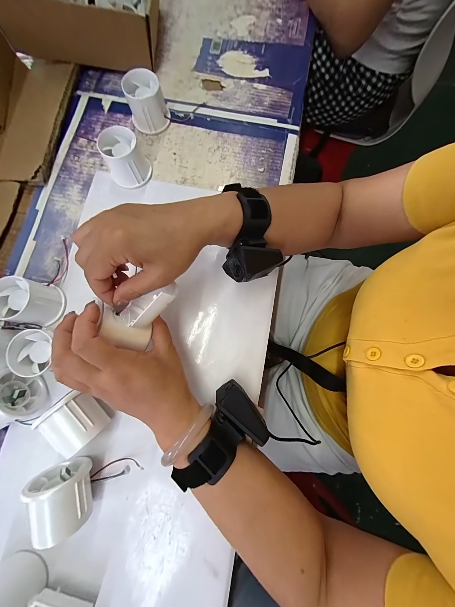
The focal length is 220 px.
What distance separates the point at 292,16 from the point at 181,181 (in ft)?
1.267

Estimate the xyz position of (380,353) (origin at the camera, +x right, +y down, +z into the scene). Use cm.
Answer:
(14.2, 4.6, 20.4)

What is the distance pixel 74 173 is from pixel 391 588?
558 millimetres

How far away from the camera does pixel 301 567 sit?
0.190 meters

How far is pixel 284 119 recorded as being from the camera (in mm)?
350

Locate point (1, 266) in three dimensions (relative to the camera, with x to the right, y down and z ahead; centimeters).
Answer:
(-31.4, -5.2, 30.5)

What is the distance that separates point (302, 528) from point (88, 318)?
0.272 m

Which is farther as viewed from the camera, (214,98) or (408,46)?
(408,46)

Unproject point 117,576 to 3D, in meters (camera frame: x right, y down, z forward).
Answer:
(-0.120, 0.299, 0.241)

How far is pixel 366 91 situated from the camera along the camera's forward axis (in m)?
0.536

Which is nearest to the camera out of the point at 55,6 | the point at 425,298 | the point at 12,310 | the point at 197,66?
the point at 425,298

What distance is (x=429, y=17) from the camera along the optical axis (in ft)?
1.396

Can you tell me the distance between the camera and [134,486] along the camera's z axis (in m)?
0.255

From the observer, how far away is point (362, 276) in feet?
1.413

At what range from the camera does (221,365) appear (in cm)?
28.1

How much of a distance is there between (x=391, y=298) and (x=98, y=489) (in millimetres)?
378

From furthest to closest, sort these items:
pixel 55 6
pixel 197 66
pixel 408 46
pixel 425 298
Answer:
pixel 408 46 → pixel 197 66 → pixel 55 6 → pixel 425 298

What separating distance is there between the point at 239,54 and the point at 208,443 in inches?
23.12

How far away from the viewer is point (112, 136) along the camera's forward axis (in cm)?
29.2

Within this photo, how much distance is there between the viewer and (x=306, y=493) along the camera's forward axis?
0.750 m

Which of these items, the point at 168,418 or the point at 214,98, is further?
the point at 214,98

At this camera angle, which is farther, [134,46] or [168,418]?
[134,46]

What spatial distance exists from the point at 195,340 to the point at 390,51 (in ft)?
2.427
